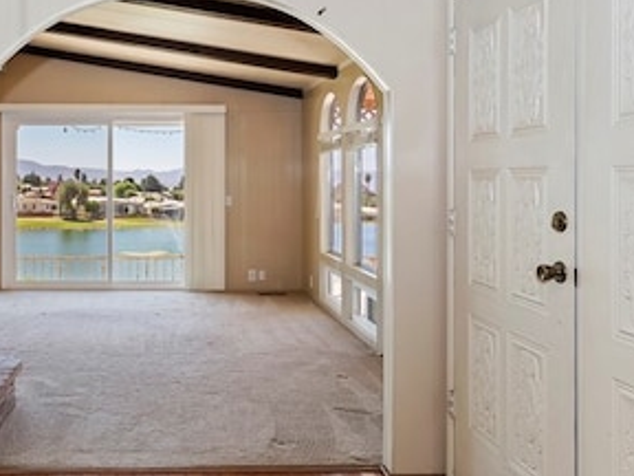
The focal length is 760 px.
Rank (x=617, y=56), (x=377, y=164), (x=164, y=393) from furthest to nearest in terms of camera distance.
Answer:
(x=377, y=164), (x=164, y=393), (x=617, y=56)

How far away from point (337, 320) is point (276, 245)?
1.90 meters

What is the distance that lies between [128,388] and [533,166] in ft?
9.90

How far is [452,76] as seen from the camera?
3.46 m

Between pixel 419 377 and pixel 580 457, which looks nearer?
pixel 580 457

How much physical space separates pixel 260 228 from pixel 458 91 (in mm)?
5674

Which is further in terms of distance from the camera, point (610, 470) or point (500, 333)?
point (500, 333)

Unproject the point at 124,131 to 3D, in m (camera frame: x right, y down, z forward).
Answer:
(-2.31, -1.28, 8.78)

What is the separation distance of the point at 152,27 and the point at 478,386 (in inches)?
176

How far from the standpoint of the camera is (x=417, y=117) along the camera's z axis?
11.5 ft

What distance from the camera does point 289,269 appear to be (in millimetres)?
8986

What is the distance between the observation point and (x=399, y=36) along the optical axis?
3.49 meters

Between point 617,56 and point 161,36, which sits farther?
point 161,36

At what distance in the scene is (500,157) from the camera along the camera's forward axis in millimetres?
3024

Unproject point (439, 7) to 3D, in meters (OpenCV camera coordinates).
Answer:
(0.54, -1.04, 3.51)

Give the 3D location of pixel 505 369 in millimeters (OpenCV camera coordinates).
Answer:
(671, 475, 3036)

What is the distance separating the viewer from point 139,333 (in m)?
6.40

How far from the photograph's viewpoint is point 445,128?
3.53 metres

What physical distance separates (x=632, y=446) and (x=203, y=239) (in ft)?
22.4

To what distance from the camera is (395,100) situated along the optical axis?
3500 mm

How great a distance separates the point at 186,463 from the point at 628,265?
2180 millimetres

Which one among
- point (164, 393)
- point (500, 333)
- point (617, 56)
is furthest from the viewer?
point (164, 393)

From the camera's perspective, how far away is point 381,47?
3479 millimetres
